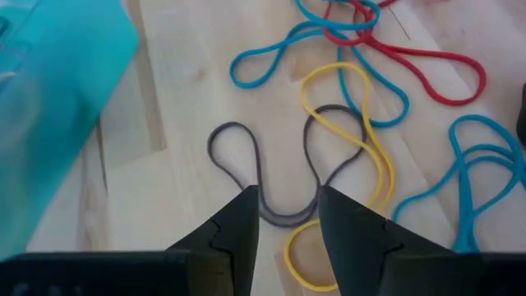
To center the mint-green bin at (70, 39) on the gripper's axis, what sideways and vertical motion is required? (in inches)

4.7 left, 2.5 up

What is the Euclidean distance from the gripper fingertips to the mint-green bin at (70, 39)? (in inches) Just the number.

5.9

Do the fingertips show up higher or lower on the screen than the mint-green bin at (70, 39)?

lower

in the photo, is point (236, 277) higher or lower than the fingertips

lower

